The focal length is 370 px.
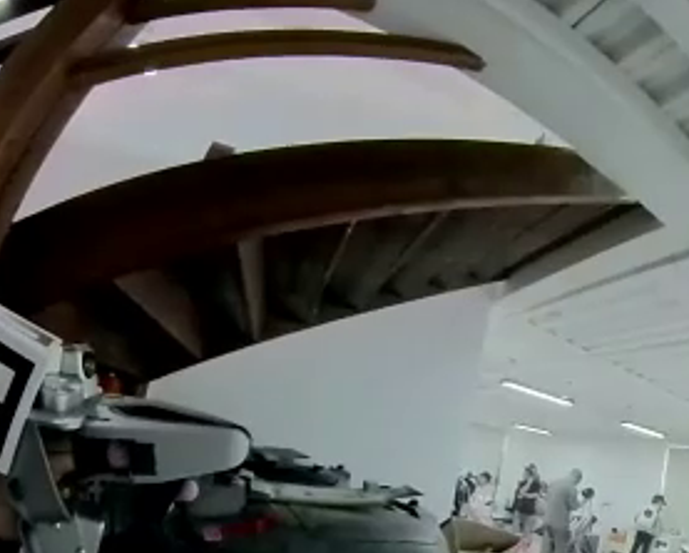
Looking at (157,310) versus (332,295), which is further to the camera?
(332,295)

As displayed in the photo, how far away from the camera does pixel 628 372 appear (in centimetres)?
338.9

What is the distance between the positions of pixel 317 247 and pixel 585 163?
3.228 feet

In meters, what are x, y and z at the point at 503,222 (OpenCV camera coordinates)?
(0.650, -0.256, 1.558)

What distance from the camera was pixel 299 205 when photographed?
3.038 ft

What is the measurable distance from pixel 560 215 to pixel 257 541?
5.466ft

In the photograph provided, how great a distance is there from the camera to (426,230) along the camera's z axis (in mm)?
1263

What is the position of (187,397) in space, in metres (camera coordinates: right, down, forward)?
(-0.820, 0.555, 1.922)

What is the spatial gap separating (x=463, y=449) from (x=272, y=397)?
1.256m

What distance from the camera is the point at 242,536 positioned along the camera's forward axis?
64.2 centimetres

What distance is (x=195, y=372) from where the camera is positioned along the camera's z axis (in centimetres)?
196.2

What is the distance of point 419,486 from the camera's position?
205.3 centimetres

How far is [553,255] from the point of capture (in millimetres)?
2044

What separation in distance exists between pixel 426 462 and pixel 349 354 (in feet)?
2.717

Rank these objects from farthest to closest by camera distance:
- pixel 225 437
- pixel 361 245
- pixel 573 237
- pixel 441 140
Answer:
1. pixel 573 237
2. pixel 361 245
3. pixel 441 140
4. pixel 225 437

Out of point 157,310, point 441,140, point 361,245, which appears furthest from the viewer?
point 361,245

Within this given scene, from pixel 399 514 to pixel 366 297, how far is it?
123.0cm

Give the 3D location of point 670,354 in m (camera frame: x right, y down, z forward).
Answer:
(3.047, 0.541, 2.656)

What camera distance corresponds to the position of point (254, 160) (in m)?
0.939

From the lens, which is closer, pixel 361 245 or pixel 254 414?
pixel 361 245

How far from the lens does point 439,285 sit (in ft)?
7.670

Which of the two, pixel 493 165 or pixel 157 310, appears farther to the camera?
pixel 157 310

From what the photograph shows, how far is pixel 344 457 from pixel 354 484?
17.5 centimetres
